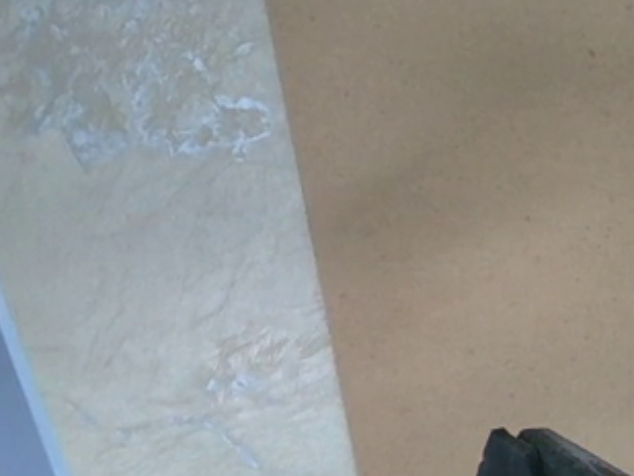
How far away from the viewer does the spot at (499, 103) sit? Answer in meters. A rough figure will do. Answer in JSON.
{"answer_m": 0.24}
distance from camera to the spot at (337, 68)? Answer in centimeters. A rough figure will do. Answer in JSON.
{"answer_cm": 26}
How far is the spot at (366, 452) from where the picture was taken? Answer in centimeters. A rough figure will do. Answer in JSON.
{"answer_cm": 28}
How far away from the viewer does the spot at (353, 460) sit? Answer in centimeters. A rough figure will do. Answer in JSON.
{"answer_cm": 28}
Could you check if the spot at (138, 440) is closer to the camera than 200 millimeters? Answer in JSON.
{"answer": false}
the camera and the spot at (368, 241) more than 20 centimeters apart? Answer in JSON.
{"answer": true}
